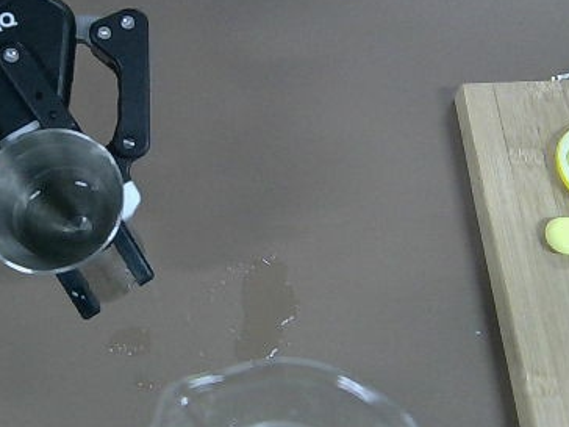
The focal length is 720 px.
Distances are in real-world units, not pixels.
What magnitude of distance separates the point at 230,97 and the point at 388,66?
109 mm

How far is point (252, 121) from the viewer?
46.7 cm

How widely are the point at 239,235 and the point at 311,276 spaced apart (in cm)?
4.9

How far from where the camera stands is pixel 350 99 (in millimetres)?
478

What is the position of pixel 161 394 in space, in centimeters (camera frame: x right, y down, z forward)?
(-6.8, 10.0, 40.5)

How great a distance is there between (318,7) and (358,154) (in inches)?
4.52

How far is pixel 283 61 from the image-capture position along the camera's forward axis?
484mm

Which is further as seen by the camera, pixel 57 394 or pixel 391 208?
pixel 391 208

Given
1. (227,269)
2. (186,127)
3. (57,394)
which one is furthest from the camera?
(186,127)

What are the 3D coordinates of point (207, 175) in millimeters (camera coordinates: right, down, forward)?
(-49, -23, 451)

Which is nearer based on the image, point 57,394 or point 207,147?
point 57,394

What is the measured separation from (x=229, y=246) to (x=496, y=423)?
0.18 m

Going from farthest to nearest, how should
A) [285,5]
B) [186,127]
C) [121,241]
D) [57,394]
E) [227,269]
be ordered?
1. [285,5]
2. [186,127]
3. [227,269]
4. [57,394]
5. [121,241]

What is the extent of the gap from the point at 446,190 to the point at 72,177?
0.28 meters

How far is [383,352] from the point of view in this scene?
0.42 metres

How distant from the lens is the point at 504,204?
443 mm

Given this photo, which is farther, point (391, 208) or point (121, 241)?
point (391, 208)

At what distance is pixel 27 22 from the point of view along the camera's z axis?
0.26 m

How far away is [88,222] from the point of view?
0.25 metres

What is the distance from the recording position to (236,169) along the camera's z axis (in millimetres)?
454

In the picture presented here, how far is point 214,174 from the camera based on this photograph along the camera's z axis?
45.2 cm

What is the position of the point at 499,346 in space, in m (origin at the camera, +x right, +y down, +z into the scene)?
(0.121, 0.075, 0.432)

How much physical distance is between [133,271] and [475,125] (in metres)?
0.26
